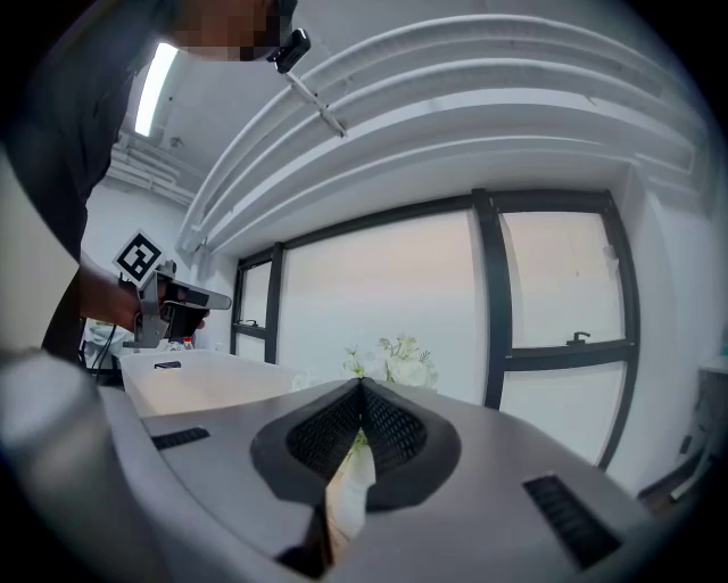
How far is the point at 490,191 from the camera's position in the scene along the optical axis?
72.2cm

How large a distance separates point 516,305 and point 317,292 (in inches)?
48.75

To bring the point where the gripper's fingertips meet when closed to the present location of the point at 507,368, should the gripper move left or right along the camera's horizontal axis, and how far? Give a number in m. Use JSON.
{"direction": "right", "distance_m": 0.663}

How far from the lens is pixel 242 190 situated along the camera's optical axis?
1.01 metres

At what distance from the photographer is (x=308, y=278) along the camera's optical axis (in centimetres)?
134.4

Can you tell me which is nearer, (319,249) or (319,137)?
(319,137)

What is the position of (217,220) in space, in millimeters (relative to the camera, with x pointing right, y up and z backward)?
(-1421, 729, -1316)

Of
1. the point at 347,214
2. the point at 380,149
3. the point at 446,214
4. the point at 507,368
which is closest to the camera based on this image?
the point at 507,368

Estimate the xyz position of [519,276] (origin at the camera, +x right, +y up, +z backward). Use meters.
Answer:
(0.750, 0.089, -0.656)

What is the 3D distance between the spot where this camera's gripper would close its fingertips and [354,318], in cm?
100.0

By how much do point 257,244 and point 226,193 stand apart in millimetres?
593

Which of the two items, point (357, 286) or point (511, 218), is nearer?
point (511, 218)

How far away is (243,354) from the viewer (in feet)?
5.60

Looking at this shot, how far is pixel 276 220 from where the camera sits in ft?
3.75

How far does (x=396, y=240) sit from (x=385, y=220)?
6.17 inches

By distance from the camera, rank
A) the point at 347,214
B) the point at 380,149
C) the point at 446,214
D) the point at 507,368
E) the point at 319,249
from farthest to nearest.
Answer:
the point at 319,249 > the point at 347,214 > the point at 446,214 > the point at 380,149 > the point at 507,368

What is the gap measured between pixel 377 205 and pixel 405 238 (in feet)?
0.89

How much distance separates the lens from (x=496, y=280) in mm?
687

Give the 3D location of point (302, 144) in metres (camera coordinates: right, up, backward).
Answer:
(-0.325, 0.807, -0.720)

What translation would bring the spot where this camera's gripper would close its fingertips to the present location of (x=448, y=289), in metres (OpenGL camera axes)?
(0.464, 0.079, -0.752)

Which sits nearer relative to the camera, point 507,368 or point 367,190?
point 507,368

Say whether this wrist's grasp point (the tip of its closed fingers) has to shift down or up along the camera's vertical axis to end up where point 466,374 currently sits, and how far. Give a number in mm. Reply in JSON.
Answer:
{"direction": "down", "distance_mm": 351}

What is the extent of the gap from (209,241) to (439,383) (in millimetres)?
2886

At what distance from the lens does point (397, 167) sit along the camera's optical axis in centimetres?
70.7

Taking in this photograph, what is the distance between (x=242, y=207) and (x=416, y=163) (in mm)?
1449

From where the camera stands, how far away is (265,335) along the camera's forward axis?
1.41 meters

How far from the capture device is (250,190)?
3.363 ft
